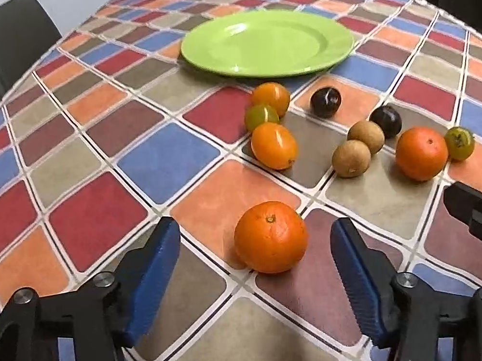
### Please tell me whether the orange seen at (270, 235) or the green plate is farther from the camera.
green plate

### How wide is the orange seen at (270, 235), for grasping purposes in mm? Digits only.
39

